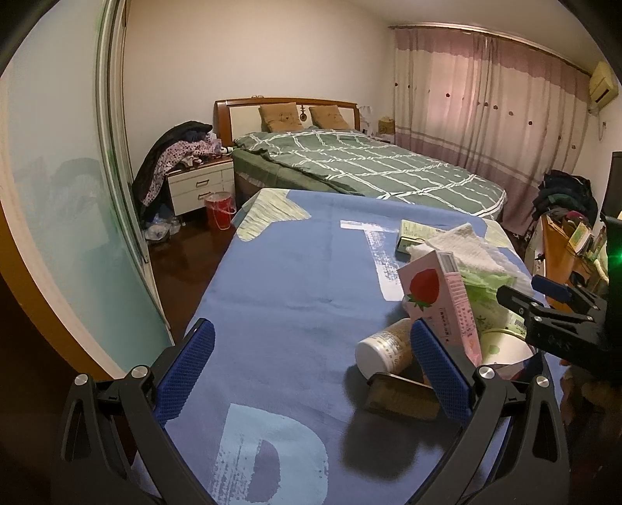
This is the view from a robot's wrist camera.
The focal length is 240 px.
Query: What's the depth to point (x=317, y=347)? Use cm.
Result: 24.7cm
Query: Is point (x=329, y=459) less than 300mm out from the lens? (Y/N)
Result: Y
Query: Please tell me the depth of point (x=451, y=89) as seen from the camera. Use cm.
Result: 218.7cm
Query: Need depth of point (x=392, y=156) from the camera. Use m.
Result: 1.990m
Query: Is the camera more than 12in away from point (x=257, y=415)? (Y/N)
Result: N
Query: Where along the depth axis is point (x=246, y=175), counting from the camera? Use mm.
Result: 1835mm
